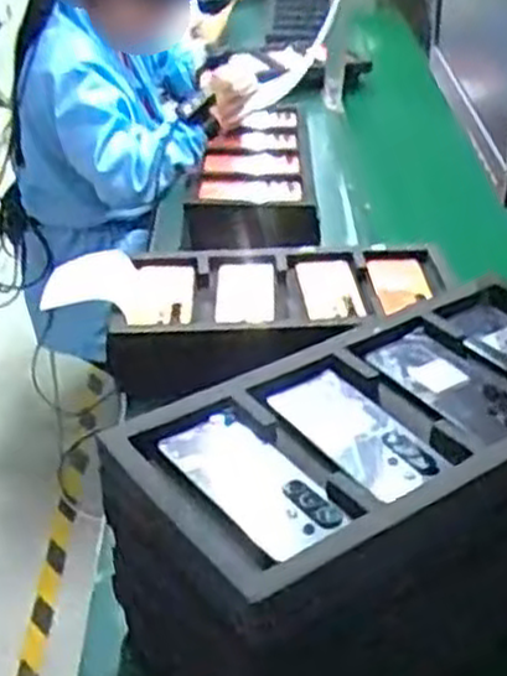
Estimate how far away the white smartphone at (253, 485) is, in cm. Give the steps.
Edge pixels: (193, 425), (315, 542)
Actual size across the line of sight ≈ 13.5 cm
Size in pixels = √((315 - 193)² + (542 - 425)²) = 169 px
Focal length ≈ 920 px
Depth = focal length · actual size / size in pixels = 920 · 13.5 / 169 = 73.5 cm
